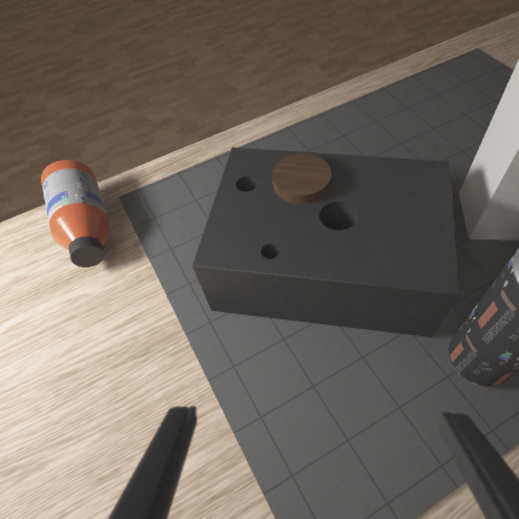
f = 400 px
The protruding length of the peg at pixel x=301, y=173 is 0.011 metres.
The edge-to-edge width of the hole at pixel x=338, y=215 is 0.031 metres.
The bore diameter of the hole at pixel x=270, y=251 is 0.015 metres.
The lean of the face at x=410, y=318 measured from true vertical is 0°.
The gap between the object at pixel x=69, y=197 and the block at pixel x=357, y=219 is 0.114 metres.
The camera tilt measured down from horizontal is 54°.
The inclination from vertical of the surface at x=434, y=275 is 90°.
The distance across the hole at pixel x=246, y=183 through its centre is 0.020 metres.
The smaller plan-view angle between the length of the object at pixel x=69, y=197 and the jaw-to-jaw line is 64°.
